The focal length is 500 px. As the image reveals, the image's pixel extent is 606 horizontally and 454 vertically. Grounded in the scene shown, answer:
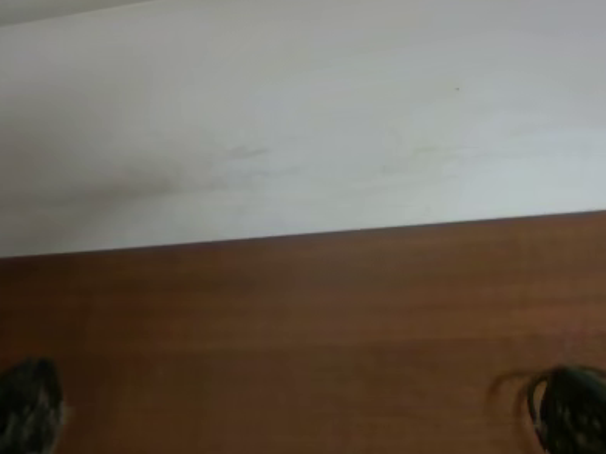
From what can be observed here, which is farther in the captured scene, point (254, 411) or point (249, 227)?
point (249, 227)

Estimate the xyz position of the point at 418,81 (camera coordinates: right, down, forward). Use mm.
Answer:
(101, -128, 433)

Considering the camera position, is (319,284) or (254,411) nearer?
(254,411)

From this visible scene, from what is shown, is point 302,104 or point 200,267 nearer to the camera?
point 302,104

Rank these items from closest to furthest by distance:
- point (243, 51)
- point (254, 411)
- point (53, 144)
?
point (243, 51) → point (53, 144) → point (254, 411)

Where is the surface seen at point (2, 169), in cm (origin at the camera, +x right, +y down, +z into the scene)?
(-33.8, -6.5, 56.4)

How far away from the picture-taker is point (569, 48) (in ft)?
1.302

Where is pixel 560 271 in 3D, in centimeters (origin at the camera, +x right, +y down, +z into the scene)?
(29.5, 5.0, 57.1)

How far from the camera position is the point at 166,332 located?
0.633 metres

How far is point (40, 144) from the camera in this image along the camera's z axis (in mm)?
525

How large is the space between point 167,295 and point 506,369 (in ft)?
1.367

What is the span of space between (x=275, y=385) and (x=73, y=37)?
15.86 inches

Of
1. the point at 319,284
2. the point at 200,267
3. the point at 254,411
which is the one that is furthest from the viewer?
the point at 200,267

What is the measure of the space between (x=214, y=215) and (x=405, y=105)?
287 mm

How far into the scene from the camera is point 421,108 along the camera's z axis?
461 millimetres

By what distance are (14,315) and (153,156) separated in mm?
347

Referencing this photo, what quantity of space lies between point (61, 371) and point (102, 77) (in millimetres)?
387

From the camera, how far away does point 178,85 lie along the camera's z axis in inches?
17.61

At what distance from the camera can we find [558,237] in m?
0.592

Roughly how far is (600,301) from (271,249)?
39.1 centimetres

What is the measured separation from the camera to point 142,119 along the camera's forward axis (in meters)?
0.487

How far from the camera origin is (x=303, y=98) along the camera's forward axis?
45.5 centimetres

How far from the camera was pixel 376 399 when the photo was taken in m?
0.540
